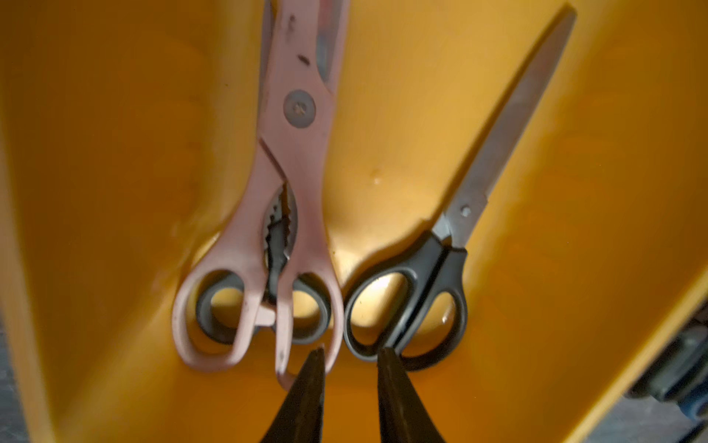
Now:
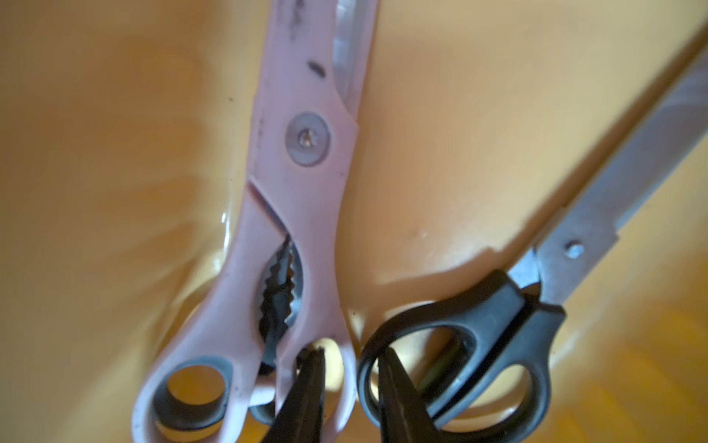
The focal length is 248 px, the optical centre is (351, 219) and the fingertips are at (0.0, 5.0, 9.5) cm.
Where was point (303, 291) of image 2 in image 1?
[298, 227]
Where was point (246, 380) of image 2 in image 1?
[255, 296]
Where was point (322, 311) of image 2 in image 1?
[312, 245]
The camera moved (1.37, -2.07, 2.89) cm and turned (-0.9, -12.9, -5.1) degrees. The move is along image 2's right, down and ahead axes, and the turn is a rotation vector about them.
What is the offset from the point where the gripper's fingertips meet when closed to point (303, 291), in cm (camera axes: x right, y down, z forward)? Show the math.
Match in image 1: (298, 227)
Lens distortion: small
With the camera's turn undone = (298, 227) rotated by (0.9, 12.9, 5.1) degrees = (354, 221)
Parallax in y = 221 − 291 = -70 px
Pixels from centre = 221 − 219 = 2 px
Depth = (focal length × move down − pixels from centre × move ahead) ÷ parallax = (248 × (-2.07) − 2 × 2.89) ÷ (-70) = (-513.36 − 5.78) ÷ (-70) = -519.14 ÷ (-70) = 7.4 cm
Right of the camera ≈ -1.4 cm
Down from the camera ≈ 2.0 cm
Offset = (right, down, depth) − fingertips = (-1.4, 2.0, 7.4) − (0.0, 5.0, 9.5) = (-1.4, -3.0, -2.1) cm
If I closed now, would that point be between the fingertips? no
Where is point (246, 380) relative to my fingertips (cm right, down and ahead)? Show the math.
Match in image 1: (255, 296)
Lens distortion: small
With the camera's turn undone = (255, 296) rotated by (0.9, 12.9, 5.1) degrees = (309, 281)
Parallax in y = 281 − 380 = -99 px
Pixels from centre = 281 − 219 = 62 px
Depth = (focal length × move down − pixels from centre × move ahead) ÷ parallax = (248 × (-2.07) − 62 × 2.89) ÷ (-99) = (-513.36 − 179.18) ÷ (-99) = -692.54 ÷ (-99) = 7.0 cm
Right of the camera ≈ -3.0 cm
Down from the camera ≈ 4.3 cm
Offset = (right, down, depth) − fingertips = (-3.0, 4.3, 7.0) − (0.0, 5.0, 9.5) = (-3.0, -0.7, -2.5) cm
If I closed now, would that point be between the fingertips? no
